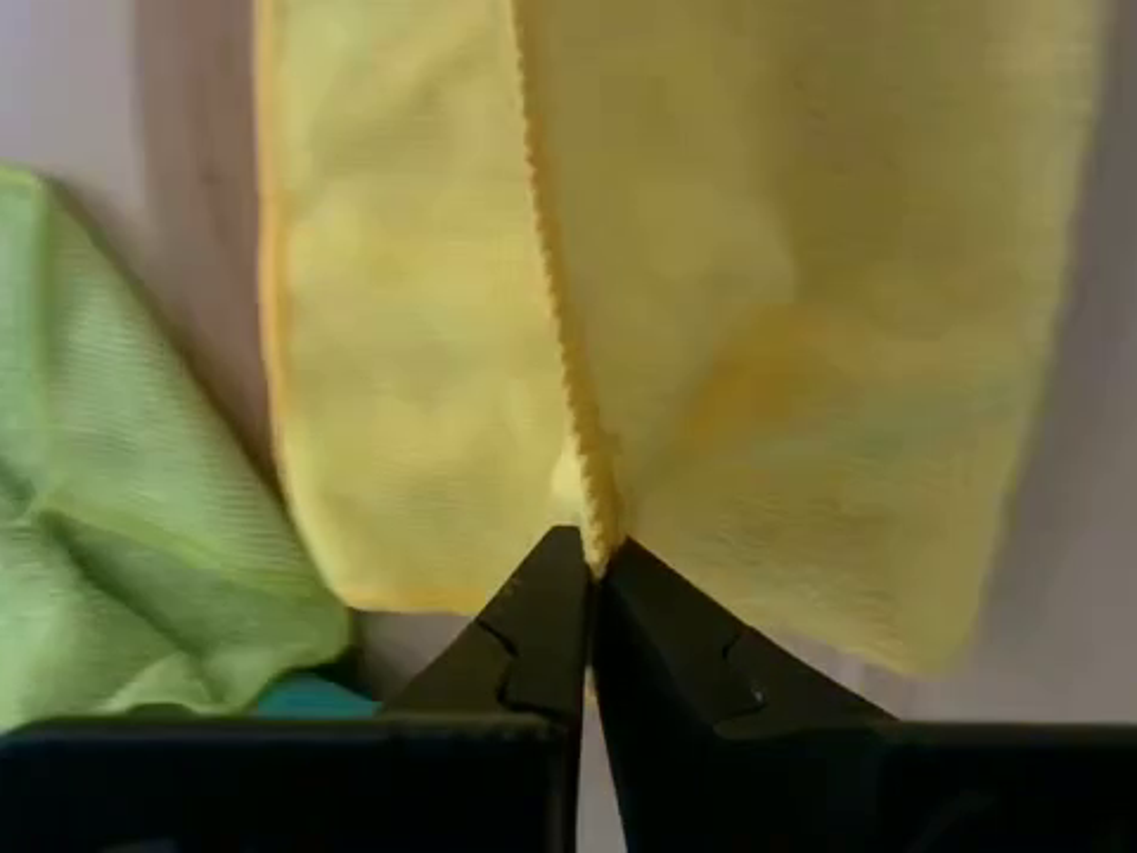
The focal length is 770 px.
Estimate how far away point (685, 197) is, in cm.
14.3
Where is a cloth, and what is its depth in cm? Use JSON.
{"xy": [669, 228], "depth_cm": 14.4}
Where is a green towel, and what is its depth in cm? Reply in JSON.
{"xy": [36, 560], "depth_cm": 19.2}
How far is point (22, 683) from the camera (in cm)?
18.6
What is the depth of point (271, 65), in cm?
15.4
